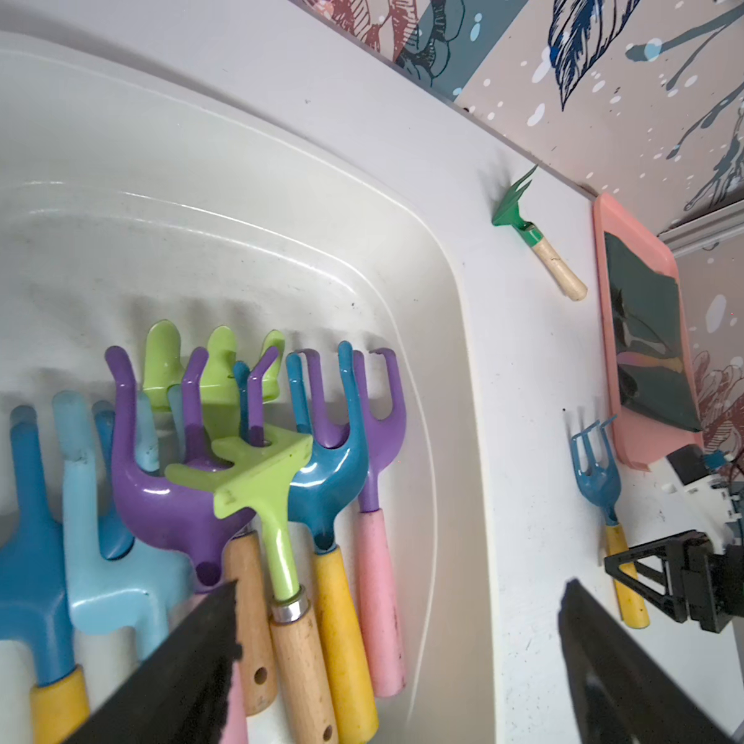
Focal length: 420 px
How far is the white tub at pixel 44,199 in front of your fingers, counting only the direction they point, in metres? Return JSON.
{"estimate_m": 0.158}

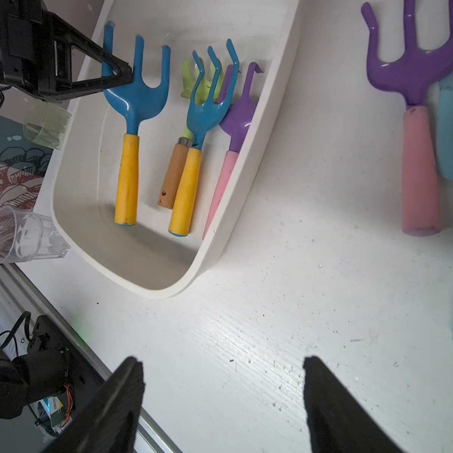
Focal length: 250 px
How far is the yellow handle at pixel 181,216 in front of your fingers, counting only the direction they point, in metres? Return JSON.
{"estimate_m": 0.215}

